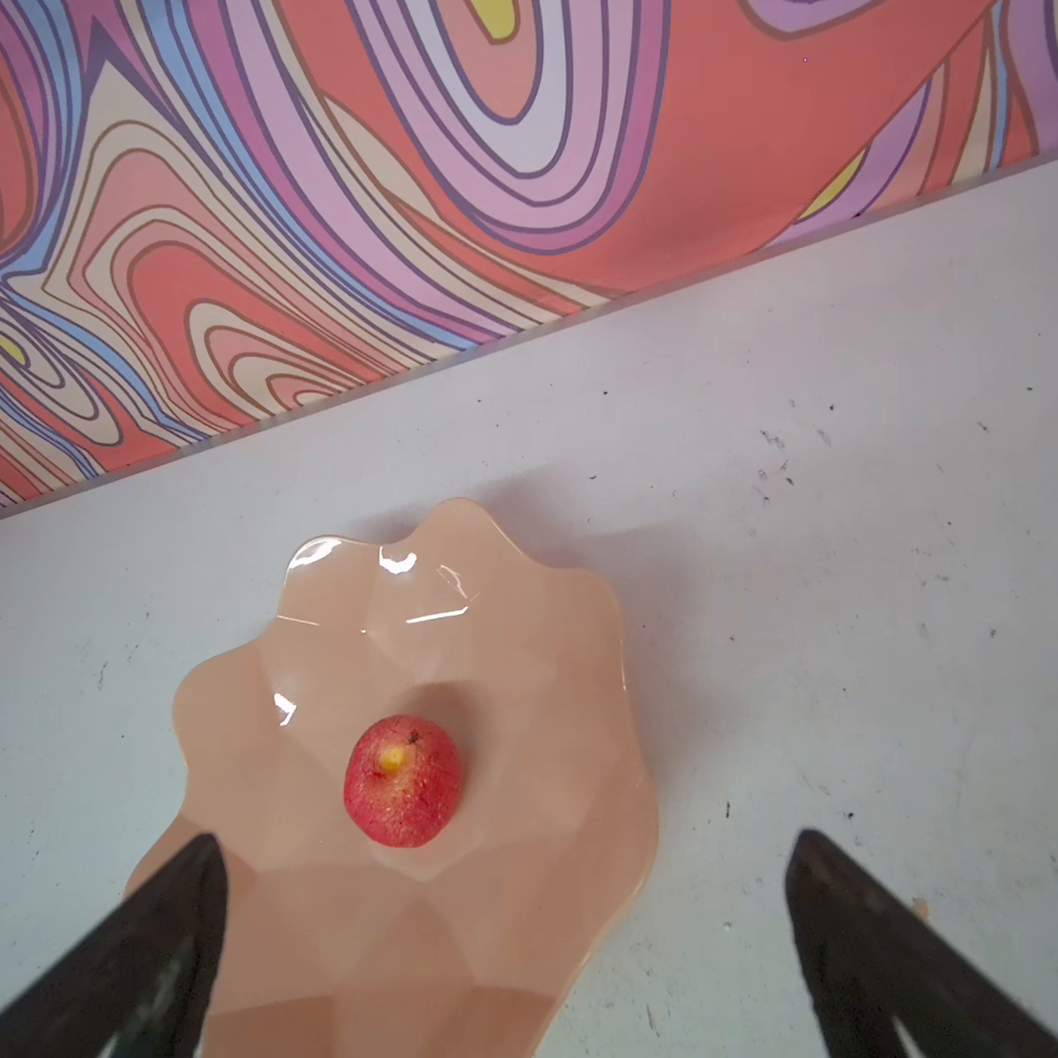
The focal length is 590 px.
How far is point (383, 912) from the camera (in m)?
0.287
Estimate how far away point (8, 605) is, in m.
0.557
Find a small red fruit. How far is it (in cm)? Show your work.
Position in the image: (404, 777)
Edges: (347, 767), (460, 796)
Apparent size = √((460 − 347)² + (796 − 767)²) = 117 px
Actual size ≈ 5.6 cm
Distance from the camera = focal length × actual size / apparent size = 590 × 5.6 / 117 = 28.2 cm
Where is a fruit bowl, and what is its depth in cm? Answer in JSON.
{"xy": [421, 949], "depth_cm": 26.8}
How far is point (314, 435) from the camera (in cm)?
52.5
